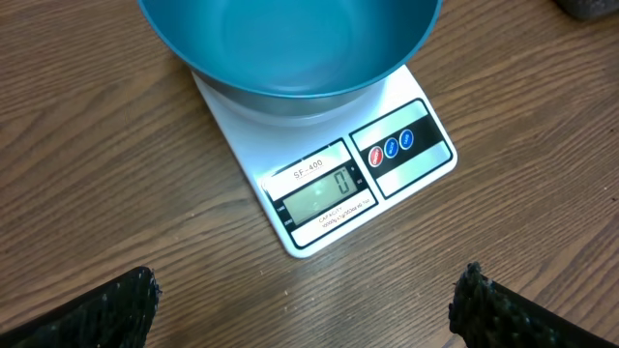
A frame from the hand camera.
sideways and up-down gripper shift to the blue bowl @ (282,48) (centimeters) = left: 1.9 and up: 5.4
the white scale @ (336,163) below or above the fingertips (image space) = above
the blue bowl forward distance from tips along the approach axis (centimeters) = 17.1
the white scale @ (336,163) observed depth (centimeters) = 22.8
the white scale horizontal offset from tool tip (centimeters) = right: 1.9
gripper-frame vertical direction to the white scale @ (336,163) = down
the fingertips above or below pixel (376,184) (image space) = below
